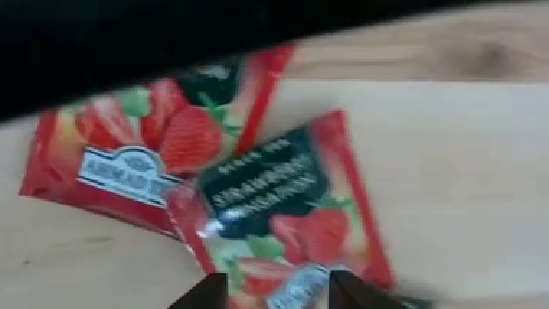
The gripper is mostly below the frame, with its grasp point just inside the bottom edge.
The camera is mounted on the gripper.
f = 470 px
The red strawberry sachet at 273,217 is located 63 mm from the end effector's fingertips.
